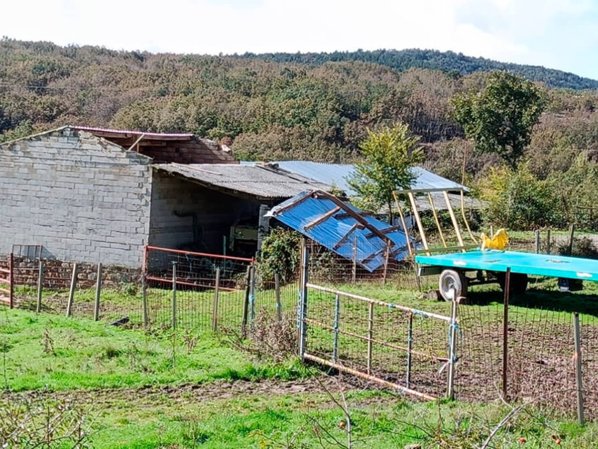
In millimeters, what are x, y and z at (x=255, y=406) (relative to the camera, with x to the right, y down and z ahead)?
(-516, 2152, 10026)

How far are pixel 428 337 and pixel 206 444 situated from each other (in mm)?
5437

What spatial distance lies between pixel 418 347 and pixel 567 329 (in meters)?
2.98

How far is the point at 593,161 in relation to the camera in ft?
182

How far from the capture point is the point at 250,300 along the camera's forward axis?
14.6 meters

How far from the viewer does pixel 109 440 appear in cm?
854

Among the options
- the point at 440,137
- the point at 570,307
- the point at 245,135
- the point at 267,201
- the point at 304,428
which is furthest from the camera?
the point at 440,137

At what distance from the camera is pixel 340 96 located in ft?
233

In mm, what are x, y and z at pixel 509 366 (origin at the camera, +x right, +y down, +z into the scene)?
(2528, 1696, 10115)

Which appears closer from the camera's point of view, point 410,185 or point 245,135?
point 410,185

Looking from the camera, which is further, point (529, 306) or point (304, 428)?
point (529, 306)

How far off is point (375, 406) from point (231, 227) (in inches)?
594

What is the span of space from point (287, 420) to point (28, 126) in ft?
181

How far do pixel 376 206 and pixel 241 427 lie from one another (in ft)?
63.0

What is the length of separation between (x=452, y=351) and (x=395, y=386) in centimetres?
109

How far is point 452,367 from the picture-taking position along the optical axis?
32.4ft

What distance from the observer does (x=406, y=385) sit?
1054 cm

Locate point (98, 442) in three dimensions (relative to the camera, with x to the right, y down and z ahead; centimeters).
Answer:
(-201, 218, 847)

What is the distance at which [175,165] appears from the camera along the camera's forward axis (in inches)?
930

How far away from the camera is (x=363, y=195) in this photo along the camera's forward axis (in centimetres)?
2788

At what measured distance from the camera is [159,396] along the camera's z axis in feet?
34.9

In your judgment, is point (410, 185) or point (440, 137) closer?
point (410, 185)

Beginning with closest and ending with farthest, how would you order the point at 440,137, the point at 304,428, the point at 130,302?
the point at 304,428
the point at 130,302
the point at 440,137
